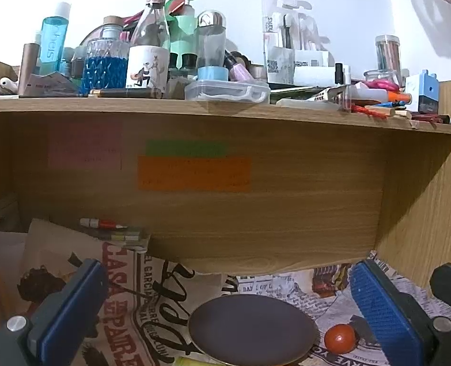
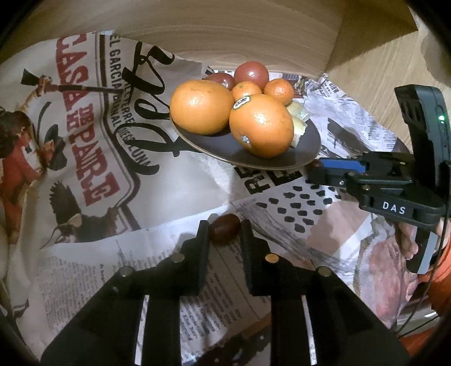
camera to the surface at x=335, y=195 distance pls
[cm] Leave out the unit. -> 16.2
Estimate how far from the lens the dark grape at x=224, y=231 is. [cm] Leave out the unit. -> 11.5
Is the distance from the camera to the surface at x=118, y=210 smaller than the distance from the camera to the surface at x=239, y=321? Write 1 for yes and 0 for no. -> 0
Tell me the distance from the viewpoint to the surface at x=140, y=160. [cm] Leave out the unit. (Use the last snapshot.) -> 15.8
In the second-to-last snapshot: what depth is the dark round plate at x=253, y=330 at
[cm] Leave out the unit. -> 41.8
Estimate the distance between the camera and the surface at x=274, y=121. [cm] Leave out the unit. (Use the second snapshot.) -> 13.0
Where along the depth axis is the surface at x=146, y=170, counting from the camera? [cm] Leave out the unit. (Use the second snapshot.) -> 15.2
